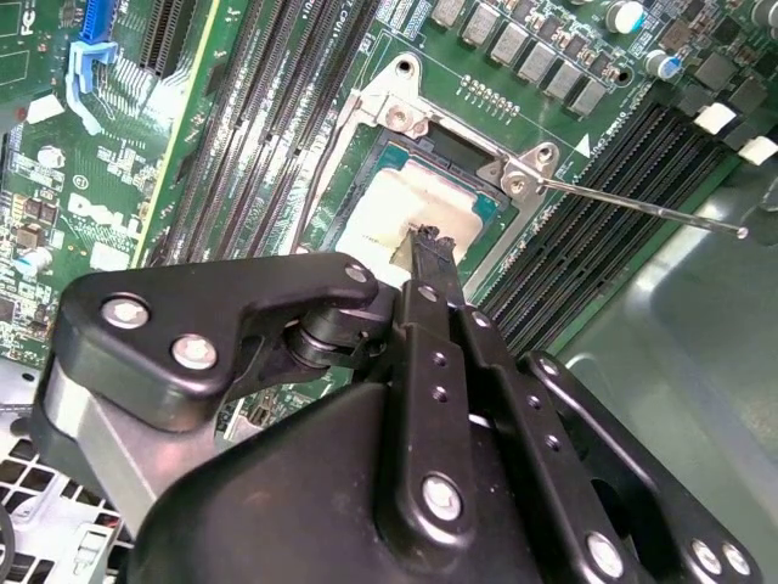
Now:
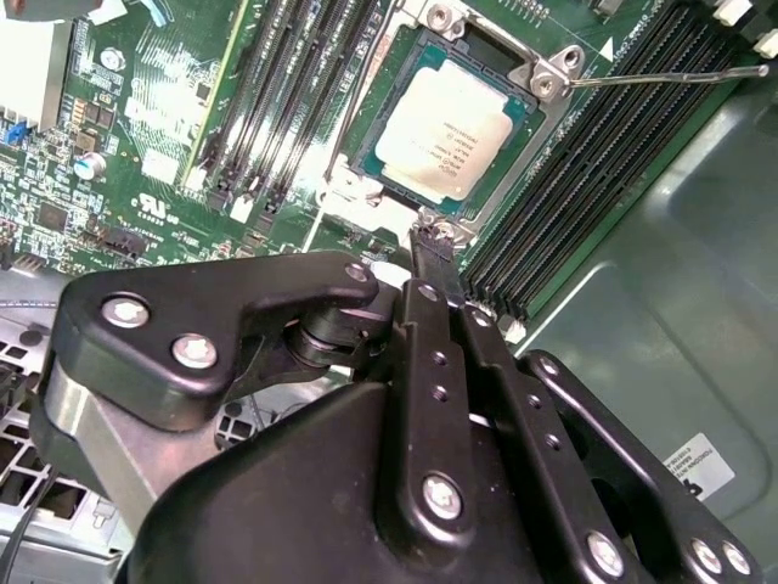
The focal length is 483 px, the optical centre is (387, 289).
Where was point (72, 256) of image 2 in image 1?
[22, 344]
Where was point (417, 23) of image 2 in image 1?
[376, 123]
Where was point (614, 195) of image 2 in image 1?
[593, 288]
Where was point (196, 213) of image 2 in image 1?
hidden
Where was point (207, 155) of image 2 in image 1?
[157, 253]
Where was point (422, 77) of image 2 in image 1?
[383, 177]
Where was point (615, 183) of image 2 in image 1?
[595, 276]
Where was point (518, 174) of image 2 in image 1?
[491, 267]
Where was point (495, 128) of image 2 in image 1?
[464, 225]
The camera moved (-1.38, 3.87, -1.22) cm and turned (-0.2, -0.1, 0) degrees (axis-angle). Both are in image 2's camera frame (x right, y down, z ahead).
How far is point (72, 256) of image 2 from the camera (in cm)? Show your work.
Match in image 1: (22, 344)
Lens distortion: small
Corrected for the turn = (22, 344) rotated by (0.2, 0.1, 0) degrees = (23, 342)
Disparity in y = 342 − 256 = 86 px
Pixels from centre = 342 − 289 = 53 px
Depth = (focal length × move down − pixels from centre × move ahead) / disparity = (483 × 3.87 − 53 × (-1.22)) / 86 = (1869.21 − (-64.66)) / 86 = 1933.87 / 86 = 22.5 cm
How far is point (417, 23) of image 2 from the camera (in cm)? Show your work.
Match in image 1: (376, 123)
Lens distortion: small
Corrected for the turn = (376, 123) rotated by (0.2, 0.1, 0) degrees = (377, 121)
Disparity in y = 121 − 23 = 98 px
Pixels from centre = 121 − 289 = -168 px
Depth = (focal length × move down − pixels from centre × move ahead) / disparity = (483 × 3.87 − (-168) × (-1.22)) / 98 = (1869.21 − 204.96) / 98 = 1664.25 / 98 = 17.0 cm
